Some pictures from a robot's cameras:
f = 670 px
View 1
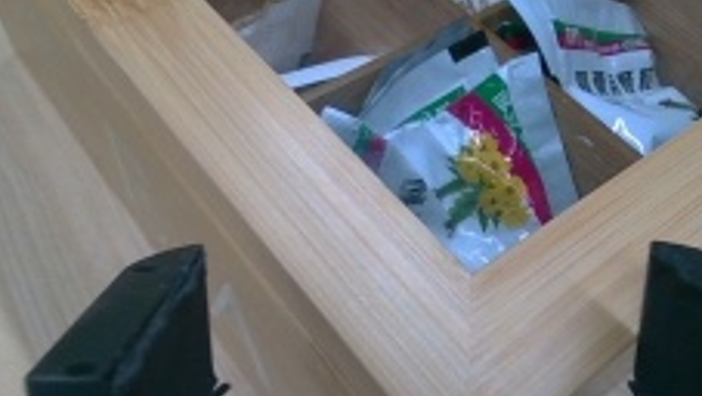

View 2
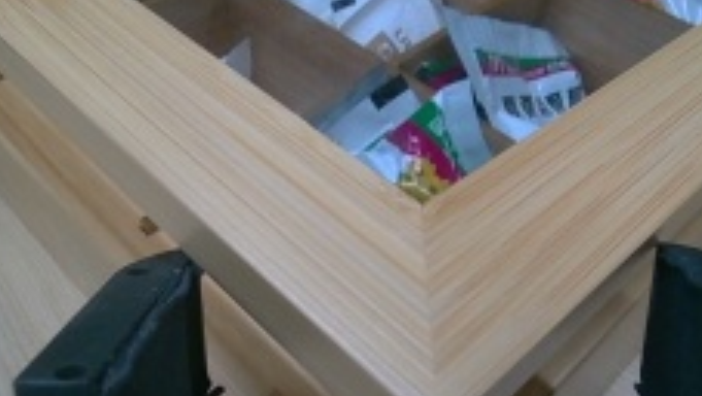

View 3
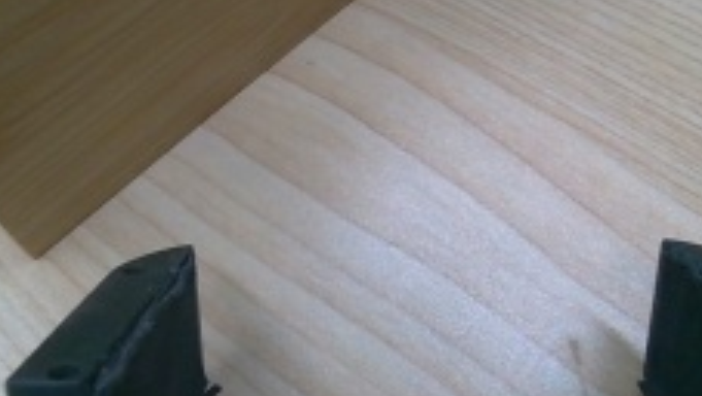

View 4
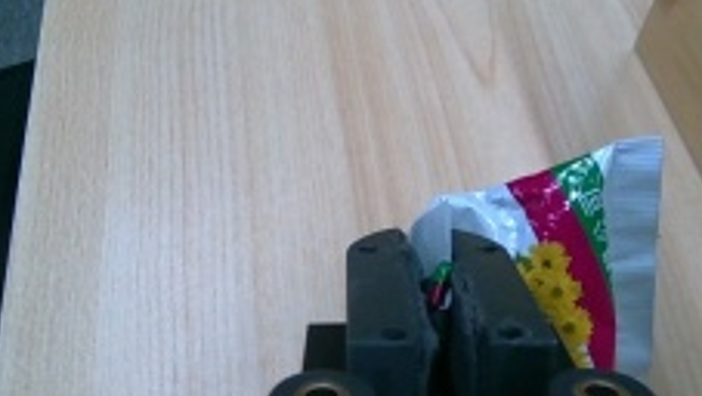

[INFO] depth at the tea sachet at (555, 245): 107 millimeters
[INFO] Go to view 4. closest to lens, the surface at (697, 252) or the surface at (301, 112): the surface at (697, 252)
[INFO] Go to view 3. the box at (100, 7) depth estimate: 98 millimeters
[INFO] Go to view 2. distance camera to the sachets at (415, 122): 158 millimeters
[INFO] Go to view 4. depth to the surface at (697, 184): 169 millimeters
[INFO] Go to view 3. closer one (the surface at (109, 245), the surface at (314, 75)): the surface at (109, 245)
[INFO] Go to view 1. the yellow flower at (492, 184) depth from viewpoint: 148 millimeters
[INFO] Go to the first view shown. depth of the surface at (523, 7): 167 millimeters
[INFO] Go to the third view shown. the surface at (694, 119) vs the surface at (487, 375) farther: the surface at (694, 119)
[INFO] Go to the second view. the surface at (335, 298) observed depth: 78 millimeters
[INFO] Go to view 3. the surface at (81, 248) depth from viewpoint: 116 millimeters
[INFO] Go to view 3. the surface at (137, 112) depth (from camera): 115 millimeters
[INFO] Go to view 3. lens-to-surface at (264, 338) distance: 106 millimeters
